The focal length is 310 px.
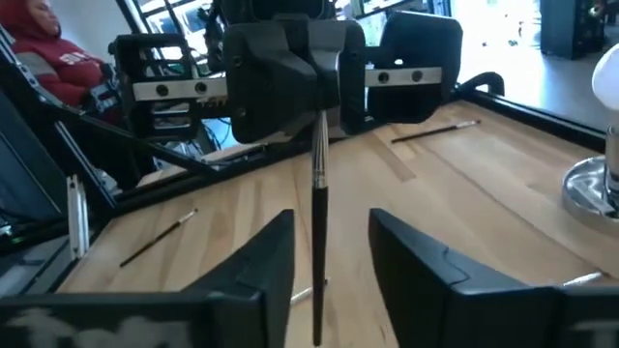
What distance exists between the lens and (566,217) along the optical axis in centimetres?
29.4

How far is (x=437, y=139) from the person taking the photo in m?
0.493

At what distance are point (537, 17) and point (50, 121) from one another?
4.282m

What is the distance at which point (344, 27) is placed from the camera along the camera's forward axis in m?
0.153

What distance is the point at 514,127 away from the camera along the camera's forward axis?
459mm

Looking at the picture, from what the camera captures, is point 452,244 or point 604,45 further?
point 604,45

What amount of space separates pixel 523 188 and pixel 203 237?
1.353 ft

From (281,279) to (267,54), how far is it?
0.099 meters

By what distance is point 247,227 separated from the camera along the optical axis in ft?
1.460

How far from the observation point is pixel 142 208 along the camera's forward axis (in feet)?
2.015

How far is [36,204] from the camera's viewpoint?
241.5 centimetres

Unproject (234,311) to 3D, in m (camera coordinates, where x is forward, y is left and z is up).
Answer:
(0.041, 0.010, -0.018)

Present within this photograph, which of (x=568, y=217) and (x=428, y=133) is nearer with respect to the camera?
(x=568, y=217)

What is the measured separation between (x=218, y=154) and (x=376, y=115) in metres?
0.567

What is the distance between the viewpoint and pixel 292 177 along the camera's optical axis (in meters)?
0.537

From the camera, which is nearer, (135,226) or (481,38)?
(135,226)

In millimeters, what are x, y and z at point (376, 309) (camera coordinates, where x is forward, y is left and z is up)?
(273, -60, -120)

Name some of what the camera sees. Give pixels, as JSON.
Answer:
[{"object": "thin dark makeup brush", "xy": [317, 222]}]
